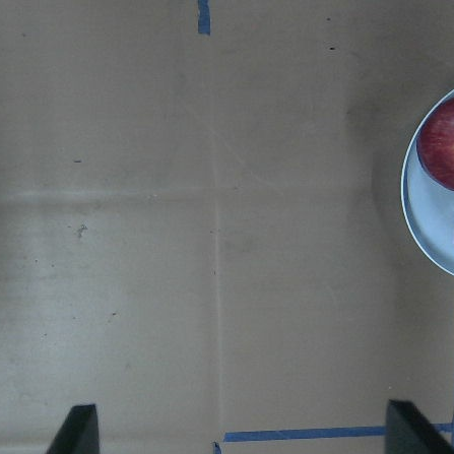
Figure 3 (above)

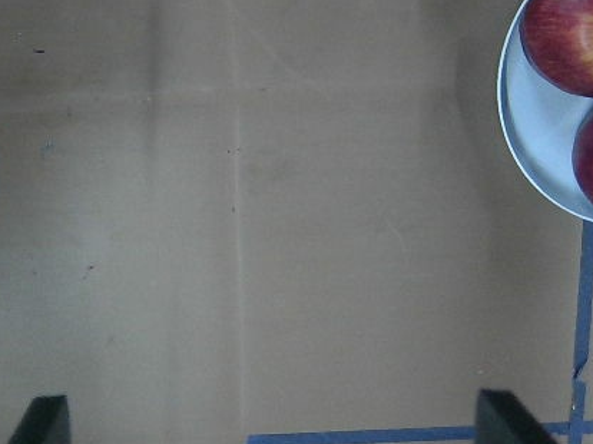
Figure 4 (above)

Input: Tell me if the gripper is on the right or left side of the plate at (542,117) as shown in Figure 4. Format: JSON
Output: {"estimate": "left"}
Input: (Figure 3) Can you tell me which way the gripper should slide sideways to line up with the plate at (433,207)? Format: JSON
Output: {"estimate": "right"}
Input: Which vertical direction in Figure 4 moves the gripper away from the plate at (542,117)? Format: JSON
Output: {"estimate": "down"}
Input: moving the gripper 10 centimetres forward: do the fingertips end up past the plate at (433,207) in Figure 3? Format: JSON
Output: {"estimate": false}
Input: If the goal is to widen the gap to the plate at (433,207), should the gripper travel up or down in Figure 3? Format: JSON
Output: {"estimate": "down"}
